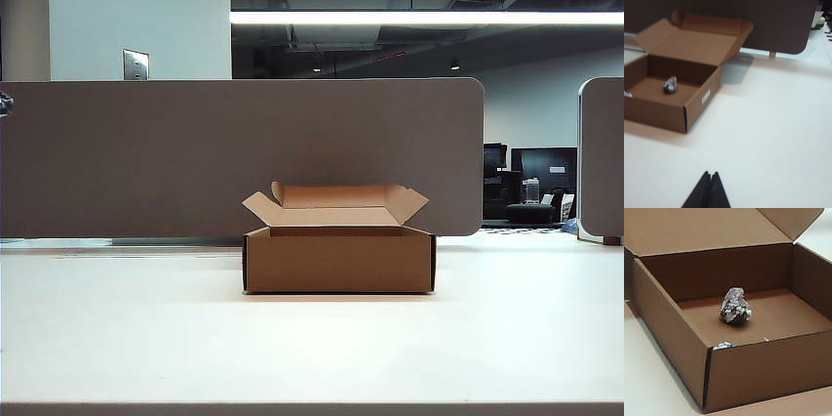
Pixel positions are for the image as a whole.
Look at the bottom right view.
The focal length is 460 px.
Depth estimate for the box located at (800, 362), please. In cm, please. In this image, the depth of the box located at (800, 362) is roughly 39.4 cm.
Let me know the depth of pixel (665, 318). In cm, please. Pixel (665, 318) has a depth from the camera of 42.1 cm.
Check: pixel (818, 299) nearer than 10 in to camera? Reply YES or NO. NO
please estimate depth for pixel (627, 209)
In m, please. The range from the camera to pixel (627, 209) is 0.588 m.
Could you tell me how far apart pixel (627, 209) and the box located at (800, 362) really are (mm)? Going straight from pixel (627, 209) to the box located at (800, 362) covers 322 mm.
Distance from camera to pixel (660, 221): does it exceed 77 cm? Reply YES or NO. NO
